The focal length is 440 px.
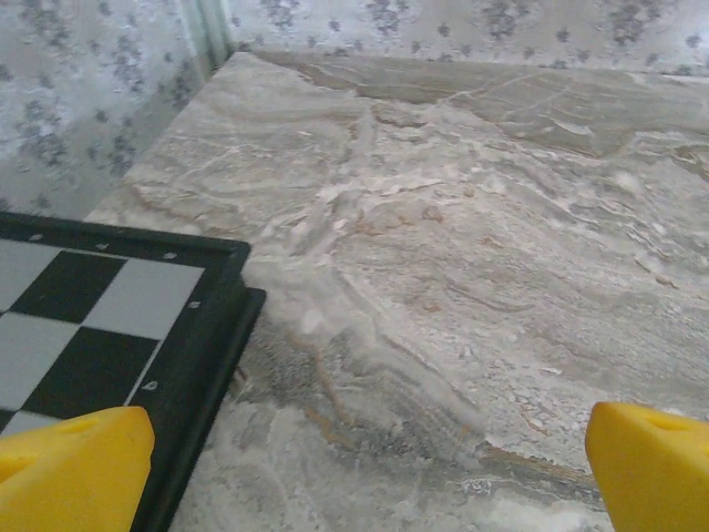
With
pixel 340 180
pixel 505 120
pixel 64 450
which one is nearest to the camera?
pixel 64 450

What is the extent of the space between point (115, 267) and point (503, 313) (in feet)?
0.662

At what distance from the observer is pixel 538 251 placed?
0.263 meters

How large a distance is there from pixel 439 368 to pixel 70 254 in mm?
197

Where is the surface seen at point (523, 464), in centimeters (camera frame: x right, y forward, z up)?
(7.0, 18.4, -8.5)

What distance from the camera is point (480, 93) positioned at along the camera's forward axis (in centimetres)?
38.6

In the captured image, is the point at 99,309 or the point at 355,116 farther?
the point at 355,116

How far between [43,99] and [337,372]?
0.984 feet

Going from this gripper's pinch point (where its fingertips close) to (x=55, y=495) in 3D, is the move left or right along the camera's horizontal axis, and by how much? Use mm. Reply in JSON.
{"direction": "left", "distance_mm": 48}

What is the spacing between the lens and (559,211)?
284 millimetres

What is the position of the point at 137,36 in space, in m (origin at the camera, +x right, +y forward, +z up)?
(-0.206, 0.399, 0.214)

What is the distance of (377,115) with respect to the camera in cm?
37.1

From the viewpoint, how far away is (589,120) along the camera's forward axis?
1.152 feet

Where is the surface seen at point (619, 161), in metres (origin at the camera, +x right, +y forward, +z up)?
(0.190, 0.315, 0.077)

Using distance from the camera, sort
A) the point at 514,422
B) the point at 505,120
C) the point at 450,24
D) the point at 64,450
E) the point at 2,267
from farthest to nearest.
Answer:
the point at 450,24, the point at 505,120, the point at 2,267, the point at 514,422, the point at 64,450

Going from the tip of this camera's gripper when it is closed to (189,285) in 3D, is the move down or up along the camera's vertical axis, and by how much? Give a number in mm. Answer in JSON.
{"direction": "up", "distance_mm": 26}

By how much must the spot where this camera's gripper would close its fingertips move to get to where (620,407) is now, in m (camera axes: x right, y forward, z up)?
(0.049, -0.009, 0.008)

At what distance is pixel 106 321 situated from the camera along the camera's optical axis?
193 mm

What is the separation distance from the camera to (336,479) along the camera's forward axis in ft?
0.605

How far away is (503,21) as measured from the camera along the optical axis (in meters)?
0.425

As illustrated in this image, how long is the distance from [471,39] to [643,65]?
0.171 metres

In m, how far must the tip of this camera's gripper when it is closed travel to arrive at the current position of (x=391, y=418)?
0.114

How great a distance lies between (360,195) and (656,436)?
249 mm

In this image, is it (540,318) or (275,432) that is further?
(540,318)

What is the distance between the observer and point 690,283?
24.2 centimetres

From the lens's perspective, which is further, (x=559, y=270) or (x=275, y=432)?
(x=559, y=270)

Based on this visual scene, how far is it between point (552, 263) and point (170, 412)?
0.706 feet
